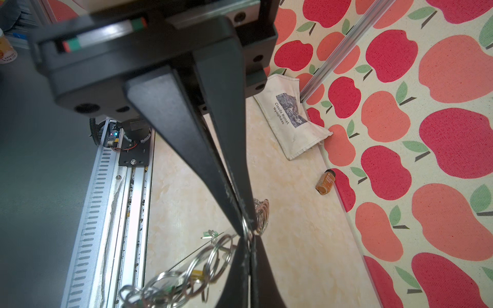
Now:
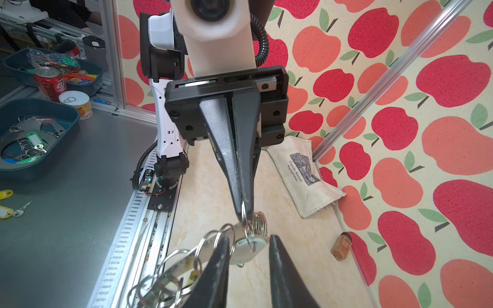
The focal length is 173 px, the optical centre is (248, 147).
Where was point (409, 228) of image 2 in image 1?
[391, 160]
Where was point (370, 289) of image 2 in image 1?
[348, 214]
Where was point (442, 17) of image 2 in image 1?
out of view
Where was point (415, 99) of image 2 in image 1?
[420, 17]
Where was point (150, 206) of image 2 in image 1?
[121, 163]
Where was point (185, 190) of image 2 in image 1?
[160, 142]
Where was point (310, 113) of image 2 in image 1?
[298, 43]
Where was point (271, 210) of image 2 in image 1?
[257, 155]
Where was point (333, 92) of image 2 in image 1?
[327, 13]
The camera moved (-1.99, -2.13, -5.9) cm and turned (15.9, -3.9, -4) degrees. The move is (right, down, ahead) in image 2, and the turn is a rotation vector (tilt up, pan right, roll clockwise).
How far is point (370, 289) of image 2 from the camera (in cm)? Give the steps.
Same point in image 1: (348, 214)
Lens distortion: small, but non-square pixels can throw off triangulation
Depth by eye ≈ 65.5 cm
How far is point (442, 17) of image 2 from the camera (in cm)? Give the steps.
Same point in image 1: out of view, so can't triangulate
Depth by eye ≈ 59.4 cm
